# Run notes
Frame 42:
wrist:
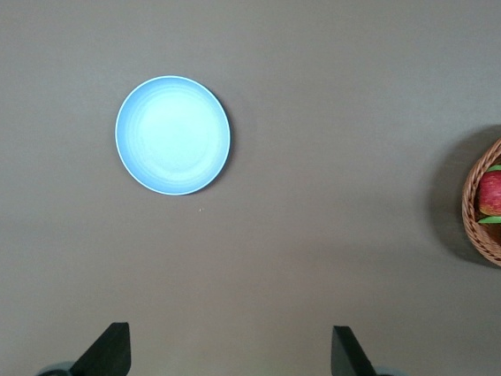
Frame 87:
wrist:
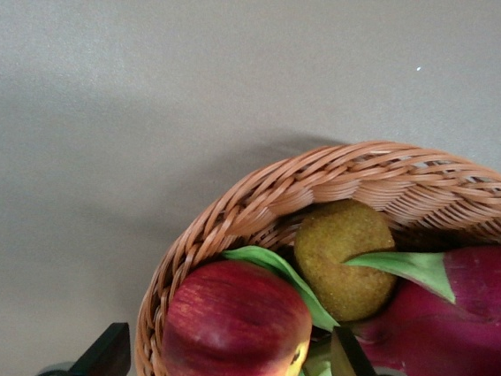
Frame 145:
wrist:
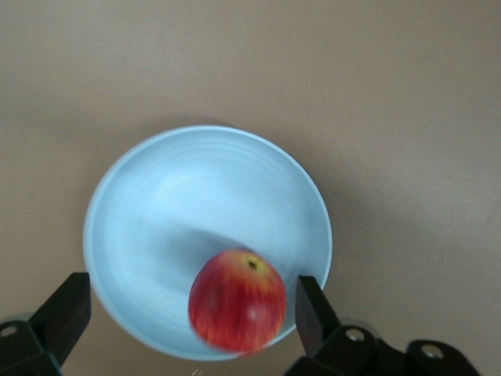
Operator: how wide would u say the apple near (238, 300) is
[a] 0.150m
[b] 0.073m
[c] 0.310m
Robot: [b] 0.073m
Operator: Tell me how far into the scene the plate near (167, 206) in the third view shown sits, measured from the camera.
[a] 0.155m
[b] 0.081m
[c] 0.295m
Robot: [c] 0.295m
